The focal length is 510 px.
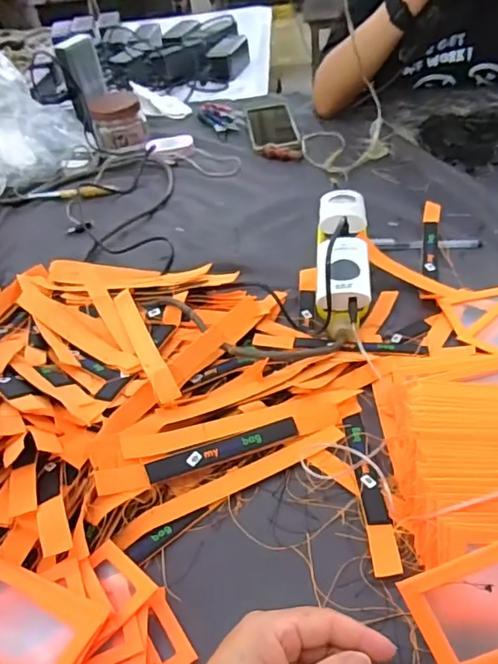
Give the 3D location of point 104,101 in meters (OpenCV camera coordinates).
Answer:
(-0.240, -0.362, 0.995)

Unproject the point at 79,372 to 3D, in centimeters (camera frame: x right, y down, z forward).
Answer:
(-16.5, 4.7, 50.8)

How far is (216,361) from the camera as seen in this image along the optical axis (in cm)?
52.2

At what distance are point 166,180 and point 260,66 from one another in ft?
1.743

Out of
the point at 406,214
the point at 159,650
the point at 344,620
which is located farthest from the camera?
the point at 406,214

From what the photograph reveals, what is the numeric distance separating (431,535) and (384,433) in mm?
123

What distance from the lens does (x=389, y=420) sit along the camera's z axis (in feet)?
1.465

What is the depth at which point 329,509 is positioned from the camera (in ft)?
1.270

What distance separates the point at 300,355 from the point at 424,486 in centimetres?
20.2

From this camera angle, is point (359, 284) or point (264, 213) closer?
point (359, 284)

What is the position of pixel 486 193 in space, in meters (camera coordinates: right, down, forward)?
(0.324, -0.173, 0.742)

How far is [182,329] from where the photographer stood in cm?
56.6

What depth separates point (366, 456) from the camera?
1.354ft

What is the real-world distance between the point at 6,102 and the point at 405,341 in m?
0.770

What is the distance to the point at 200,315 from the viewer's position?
0.563 meters

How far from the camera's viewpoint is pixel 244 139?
95.9 cm

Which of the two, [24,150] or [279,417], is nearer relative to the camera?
[279,417]

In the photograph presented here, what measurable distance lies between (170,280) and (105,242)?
0.584 feet

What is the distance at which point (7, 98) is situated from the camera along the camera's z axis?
3.105ft

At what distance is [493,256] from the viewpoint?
0.635m

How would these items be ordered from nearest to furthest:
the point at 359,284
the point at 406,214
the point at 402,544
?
the point at 402,544 → the point at 359,284 → the point at 406,214

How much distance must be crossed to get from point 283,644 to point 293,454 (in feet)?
0.668

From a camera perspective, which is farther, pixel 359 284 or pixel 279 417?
pixel 359 284
